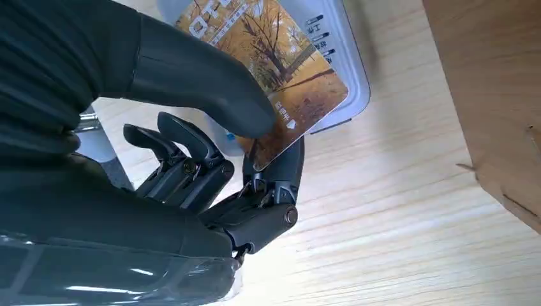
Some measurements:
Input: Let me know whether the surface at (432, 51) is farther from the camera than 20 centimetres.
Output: Nope.
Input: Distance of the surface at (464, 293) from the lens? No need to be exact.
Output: 19 centimetres.
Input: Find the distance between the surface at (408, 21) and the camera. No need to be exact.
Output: 15 centimetres.
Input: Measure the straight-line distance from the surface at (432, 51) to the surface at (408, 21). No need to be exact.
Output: 2 centimetres.
